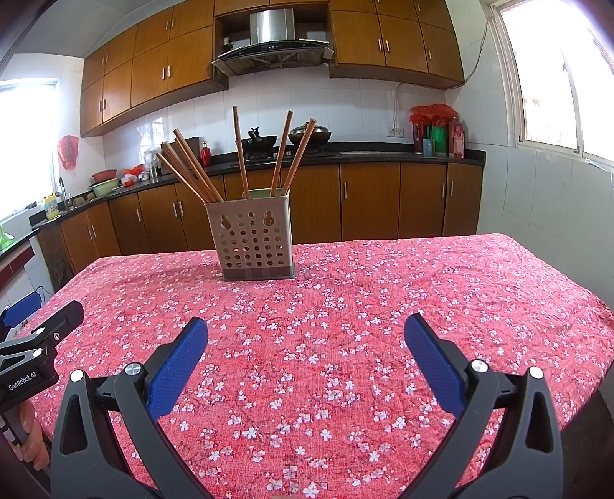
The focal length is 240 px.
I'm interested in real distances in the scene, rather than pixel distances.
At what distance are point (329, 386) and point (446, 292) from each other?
243 mm

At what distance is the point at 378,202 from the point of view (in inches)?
61.18

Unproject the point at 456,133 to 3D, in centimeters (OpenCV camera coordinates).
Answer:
(118.9, -91.9, 144.3)

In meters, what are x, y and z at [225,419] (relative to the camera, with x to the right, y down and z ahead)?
(-0.076, 0.160, 0.171)

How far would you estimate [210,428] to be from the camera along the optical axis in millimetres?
161

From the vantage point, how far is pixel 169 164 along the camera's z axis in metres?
0.28

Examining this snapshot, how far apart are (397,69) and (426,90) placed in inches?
22.73

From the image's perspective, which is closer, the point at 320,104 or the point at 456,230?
the point at 456,230

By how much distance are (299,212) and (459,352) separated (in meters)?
1.54

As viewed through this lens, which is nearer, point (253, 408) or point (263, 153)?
point (253, 408)

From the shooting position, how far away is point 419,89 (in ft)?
5.53

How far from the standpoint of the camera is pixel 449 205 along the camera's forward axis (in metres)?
1.55

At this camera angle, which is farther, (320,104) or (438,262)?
(320,104)

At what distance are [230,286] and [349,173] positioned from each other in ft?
4.23

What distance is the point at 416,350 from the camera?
0.302ft

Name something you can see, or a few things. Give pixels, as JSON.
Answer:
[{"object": "chopsticks", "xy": [192, 171]}, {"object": "window", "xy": [557, 77]}]

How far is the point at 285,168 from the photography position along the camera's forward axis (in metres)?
1.47

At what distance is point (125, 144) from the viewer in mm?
1828
